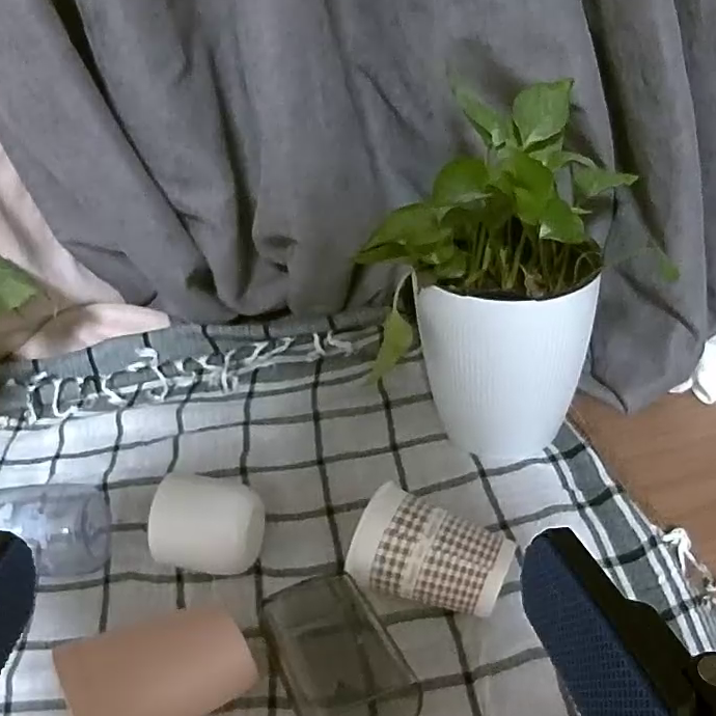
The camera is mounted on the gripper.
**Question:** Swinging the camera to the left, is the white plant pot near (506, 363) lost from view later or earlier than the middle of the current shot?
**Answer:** earlier

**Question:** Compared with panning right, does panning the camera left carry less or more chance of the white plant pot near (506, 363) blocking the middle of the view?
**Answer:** less

